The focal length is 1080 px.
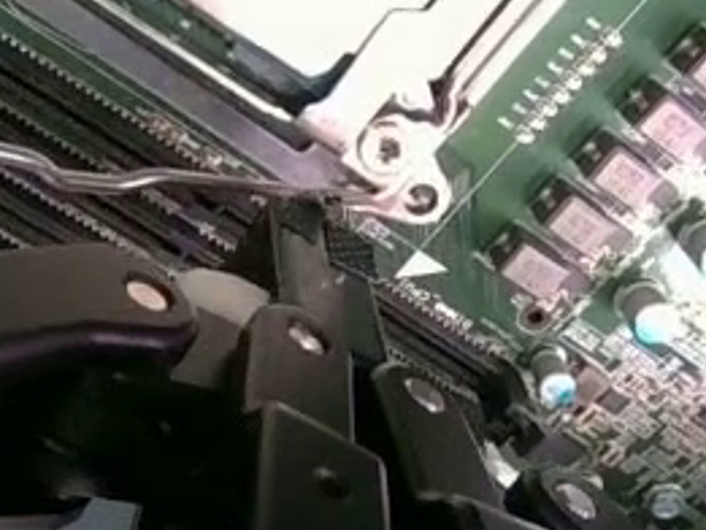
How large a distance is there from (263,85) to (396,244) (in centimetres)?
3.7

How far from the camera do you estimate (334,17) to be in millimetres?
158

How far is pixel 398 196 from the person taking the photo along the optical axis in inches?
7.08

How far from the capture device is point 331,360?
0.122 metres

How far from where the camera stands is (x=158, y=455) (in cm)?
11.1

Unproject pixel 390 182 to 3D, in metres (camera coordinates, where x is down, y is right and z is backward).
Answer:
(-0.013, 0.006, -0.174)

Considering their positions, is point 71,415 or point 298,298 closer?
point 71,415

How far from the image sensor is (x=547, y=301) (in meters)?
0.194

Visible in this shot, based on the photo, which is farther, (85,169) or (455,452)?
(85,169)

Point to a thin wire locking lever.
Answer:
(133,185)

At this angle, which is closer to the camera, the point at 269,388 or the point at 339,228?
the point at 269,388

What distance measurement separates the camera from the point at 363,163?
0.561 feet

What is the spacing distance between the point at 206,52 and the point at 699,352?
4.12 inches

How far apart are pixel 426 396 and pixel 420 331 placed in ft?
0.210

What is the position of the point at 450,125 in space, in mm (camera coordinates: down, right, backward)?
(-21, 15, -171)

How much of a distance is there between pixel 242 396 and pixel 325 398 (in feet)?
0.037

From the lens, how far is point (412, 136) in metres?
0.171

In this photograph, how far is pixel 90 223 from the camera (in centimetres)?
17.6
